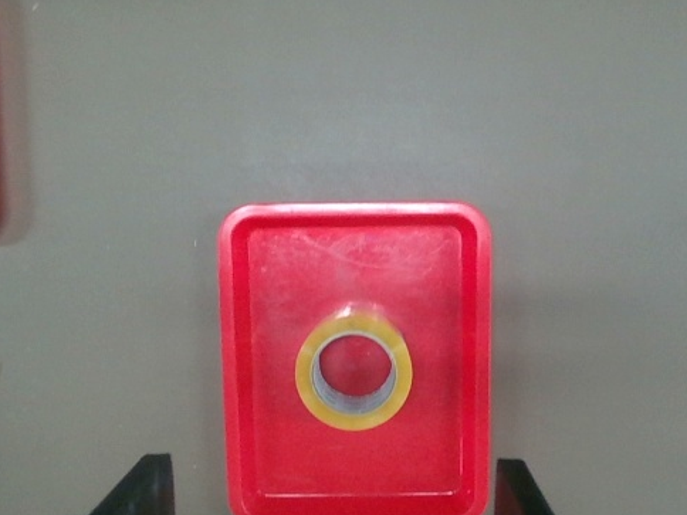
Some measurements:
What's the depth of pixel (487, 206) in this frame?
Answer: The camera is 554 mm from pixel (487, 206).
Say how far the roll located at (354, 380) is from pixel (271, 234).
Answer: Estimated: 174 mm.
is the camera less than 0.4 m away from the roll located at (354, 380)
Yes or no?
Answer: no
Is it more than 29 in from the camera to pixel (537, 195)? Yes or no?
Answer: no
